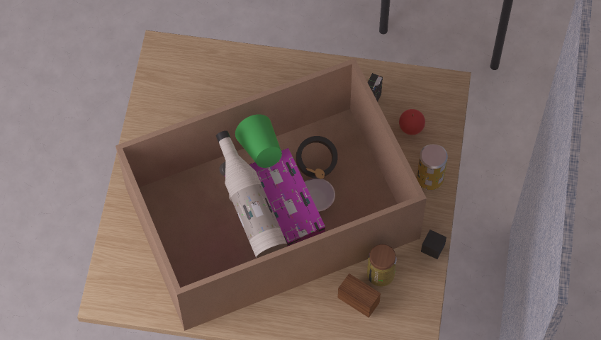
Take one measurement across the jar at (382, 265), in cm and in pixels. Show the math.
Physical size ~ 6.1 cm
Edge pixels: (368, 264), (395, 266)
Size in the image = sqrt((395 - 368)**2 + (266 - 264)**2) = 27 px
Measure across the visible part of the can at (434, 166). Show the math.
Physical size ~ 6.5 cm
Edge pixels: (418, 164), (445, 168)
Size in the image = sqrt((445 - 418)**2 + (168 - 164)**2) = 27 px
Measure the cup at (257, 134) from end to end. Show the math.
Physical size ~ 12.4 cm
Edge pixels: (245, 119), (278, 160)
Size in the image = sqrt((278 - 245)**2 + (160 - 119)**2) = 53 px
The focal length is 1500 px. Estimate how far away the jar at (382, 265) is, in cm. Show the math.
Distance from the camera = focal length * physical size / size in the image = 1500 * 6.1 / 27 = 338.9 cm
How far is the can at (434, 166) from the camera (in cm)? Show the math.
Distance from the camera = focal length * physical size / size in the image = 1500 * 6.5 / 27 = 361.1 cm
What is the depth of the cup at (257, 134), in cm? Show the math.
Distance from the camera = focal length * physical size / size in the image = 1500 * 12.4 / 53 = 350.9 cm
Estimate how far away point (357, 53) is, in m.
4.857
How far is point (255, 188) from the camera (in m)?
3.373
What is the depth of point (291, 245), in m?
3.323
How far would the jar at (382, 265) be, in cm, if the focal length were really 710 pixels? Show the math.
Distance from the camera = focal length * physical size / size in the image = 710 * 6.1 / 27 = 160.4 cm
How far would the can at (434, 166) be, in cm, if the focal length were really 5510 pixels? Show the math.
Distance from the camera = focal length * physical size / size in the image = 5510 * 6.5 / 27 = 1326.5 cm
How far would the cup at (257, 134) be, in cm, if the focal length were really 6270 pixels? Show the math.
Distance from the camera = focal length * physical size / size in the image = 6270 * 12.4 / 53 = 1466.9 cm
